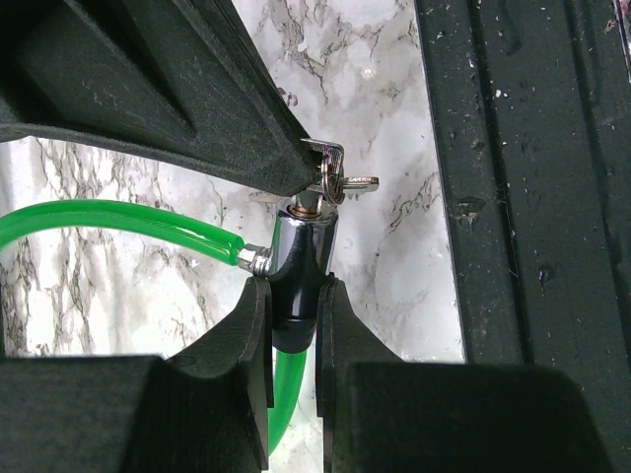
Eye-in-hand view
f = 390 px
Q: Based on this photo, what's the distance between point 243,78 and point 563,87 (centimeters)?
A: 17.4
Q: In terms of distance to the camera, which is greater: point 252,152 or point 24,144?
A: point 24,144
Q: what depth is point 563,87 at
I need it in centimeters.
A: 19.2
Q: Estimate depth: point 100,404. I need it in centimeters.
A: 3.2
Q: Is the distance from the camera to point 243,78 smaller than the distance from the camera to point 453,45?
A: yes
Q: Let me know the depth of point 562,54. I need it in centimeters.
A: 19.2
